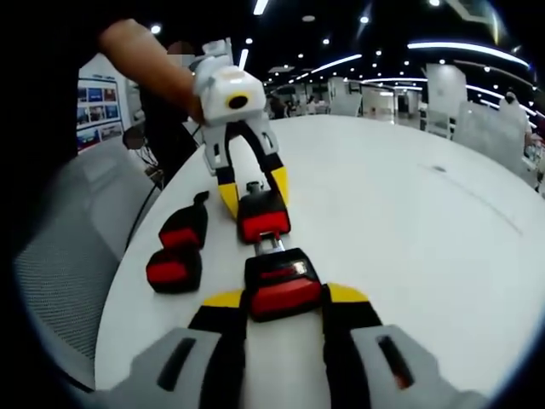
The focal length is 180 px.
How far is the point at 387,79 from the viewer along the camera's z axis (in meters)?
3.848

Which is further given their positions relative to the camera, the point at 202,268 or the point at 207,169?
the point at 207,169

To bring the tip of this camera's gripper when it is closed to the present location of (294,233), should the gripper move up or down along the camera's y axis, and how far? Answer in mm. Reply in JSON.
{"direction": "up", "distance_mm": 35}

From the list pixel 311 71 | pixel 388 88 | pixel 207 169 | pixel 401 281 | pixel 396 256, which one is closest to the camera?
pixel 401 281

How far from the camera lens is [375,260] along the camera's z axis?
142 millimetres

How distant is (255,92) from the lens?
14.6 cm

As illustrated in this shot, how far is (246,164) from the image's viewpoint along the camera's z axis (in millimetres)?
426

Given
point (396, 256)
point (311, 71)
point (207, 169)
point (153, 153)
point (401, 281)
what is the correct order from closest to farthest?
point (401, 281), point (396, 256), point (207, 169), point (153, 153), point (311, 71)

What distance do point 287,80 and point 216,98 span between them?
6.552m

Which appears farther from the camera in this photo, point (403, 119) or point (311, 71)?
point (311, 71)

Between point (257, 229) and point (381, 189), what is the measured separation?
0.198 metres

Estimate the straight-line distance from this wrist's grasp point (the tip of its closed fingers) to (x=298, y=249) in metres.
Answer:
0.034

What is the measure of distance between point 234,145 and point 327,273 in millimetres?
655

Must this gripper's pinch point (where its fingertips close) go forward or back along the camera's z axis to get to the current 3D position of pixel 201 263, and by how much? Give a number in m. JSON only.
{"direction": "forward", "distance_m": 0.035}

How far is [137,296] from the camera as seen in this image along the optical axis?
12.8 cm

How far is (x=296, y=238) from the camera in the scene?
0.183 meters

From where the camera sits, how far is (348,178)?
287 millimetres

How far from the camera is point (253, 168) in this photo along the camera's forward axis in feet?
1.281

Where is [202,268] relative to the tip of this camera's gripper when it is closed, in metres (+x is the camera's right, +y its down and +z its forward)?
(-0.078, -0.004, 0.032)

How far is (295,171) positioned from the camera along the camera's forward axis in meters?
0.339

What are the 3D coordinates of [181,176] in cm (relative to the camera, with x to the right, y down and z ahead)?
(-26.6, -8.9, 44.3)

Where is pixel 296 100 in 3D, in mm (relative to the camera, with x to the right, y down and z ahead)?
(607, -3532, 5123)

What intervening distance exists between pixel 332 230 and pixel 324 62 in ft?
20.428

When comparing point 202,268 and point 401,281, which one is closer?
point 401,281

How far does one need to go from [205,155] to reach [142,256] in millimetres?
158

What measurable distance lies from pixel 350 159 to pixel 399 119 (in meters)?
5.736

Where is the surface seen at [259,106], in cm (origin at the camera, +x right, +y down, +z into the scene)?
(-1.9, -10.3, 15.9)
